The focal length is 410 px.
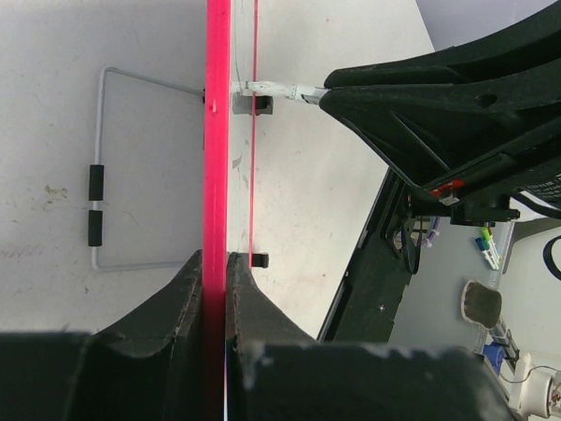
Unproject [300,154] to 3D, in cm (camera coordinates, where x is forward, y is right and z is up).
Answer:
(46.9, 2.1, 6.4)

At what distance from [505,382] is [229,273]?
1.20 meters

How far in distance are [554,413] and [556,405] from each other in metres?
0.02

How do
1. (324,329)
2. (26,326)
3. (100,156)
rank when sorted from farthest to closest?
(324,329) → (100,156) → (26,326)

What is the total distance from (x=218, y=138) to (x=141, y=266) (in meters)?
0.25

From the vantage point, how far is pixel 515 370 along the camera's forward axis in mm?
1097

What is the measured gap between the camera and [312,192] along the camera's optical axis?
48.7 centimetres

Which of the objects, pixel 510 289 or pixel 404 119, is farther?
pixel 510 289

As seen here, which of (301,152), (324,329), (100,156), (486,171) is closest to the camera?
(486,171)

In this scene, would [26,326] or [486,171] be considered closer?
[486,171]

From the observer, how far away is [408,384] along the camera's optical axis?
0.03 m

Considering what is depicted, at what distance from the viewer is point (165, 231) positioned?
33.6 cm

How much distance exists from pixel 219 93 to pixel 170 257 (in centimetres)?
26.0

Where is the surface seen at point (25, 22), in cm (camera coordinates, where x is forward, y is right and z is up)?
(24.9, -16.8, 12.5)

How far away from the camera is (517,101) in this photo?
191mm

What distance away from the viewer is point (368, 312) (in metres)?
0.59

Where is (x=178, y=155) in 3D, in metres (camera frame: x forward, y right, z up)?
(0.344, -0.089, 0.048)

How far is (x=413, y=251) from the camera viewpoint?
67.9 cm

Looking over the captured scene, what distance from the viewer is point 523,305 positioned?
245.3 cm

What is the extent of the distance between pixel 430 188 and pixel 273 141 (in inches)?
8.62

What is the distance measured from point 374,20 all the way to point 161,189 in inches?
16.54

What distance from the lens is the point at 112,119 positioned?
0.974 feet

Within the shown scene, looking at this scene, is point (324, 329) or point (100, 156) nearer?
point (100, 156)
